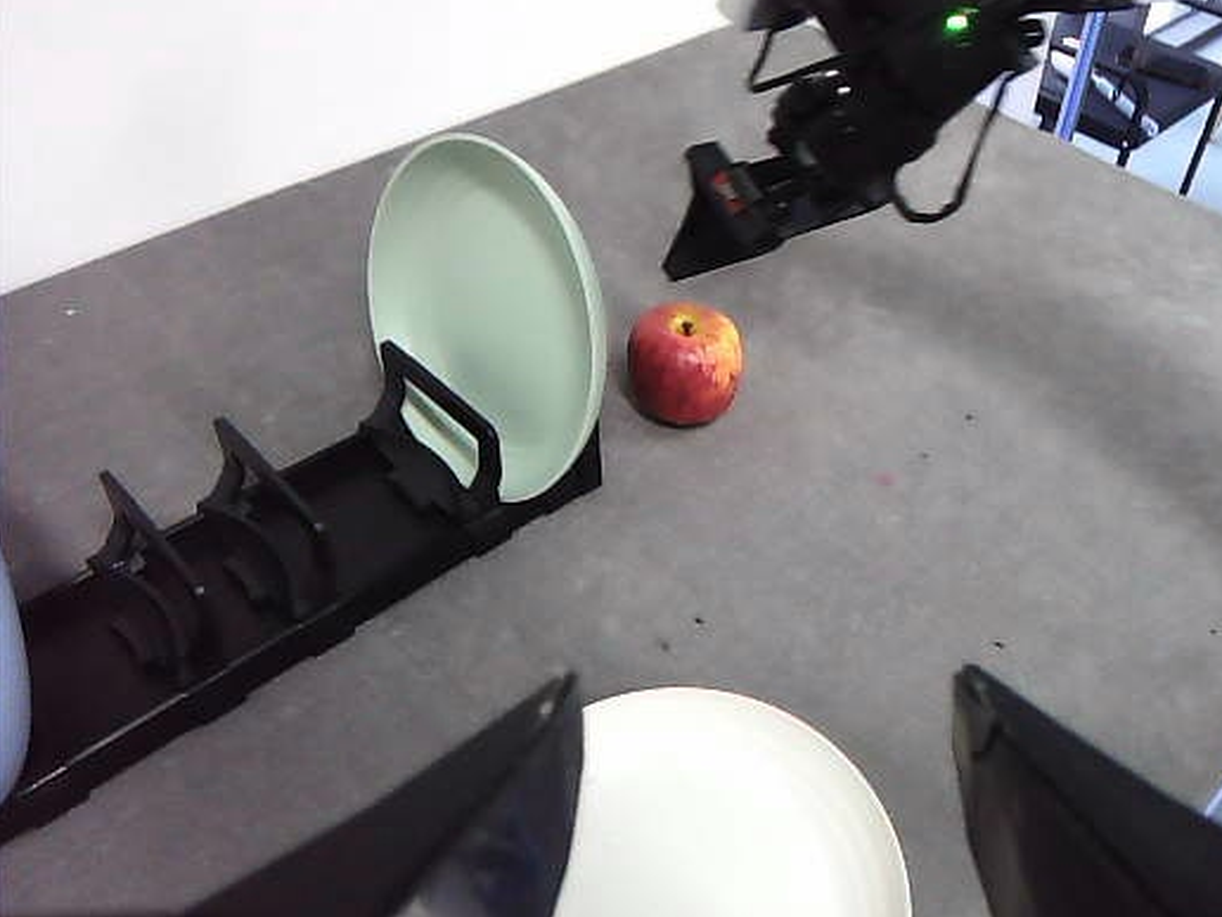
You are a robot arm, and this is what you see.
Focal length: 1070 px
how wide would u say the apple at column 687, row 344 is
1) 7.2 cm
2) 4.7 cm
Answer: 1
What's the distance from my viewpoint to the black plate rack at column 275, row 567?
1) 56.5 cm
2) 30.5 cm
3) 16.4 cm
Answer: 1
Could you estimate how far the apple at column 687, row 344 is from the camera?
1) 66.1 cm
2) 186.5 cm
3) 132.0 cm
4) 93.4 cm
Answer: 1
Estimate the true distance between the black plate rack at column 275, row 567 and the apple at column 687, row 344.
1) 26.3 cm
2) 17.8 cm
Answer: 1
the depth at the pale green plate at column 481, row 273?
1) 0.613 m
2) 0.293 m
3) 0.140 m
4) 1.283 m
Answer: 1
